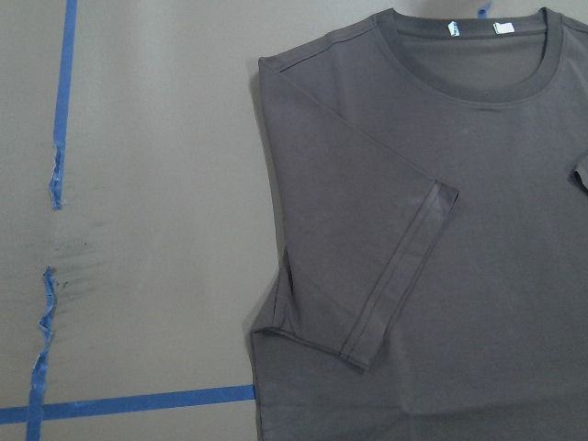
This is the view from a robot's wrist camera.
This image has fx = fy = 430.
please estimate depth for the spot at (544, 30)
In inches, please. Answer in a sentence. The image puts the spot at (544, 30) at a depth of 17.5 inches.
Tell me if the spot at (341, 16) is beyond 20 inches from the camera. no
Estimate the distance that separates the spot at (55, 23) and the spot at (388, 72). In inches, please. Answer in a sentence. A straight line from the spot at (55, 23) to the spot at (388, 72) would be 12.0 inches long.
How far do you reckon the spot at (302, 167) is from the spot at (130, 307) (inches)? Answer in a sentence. A string stretched from the spot at (302, 167) to the spot at (130, 307) would measure 6.9 inches.
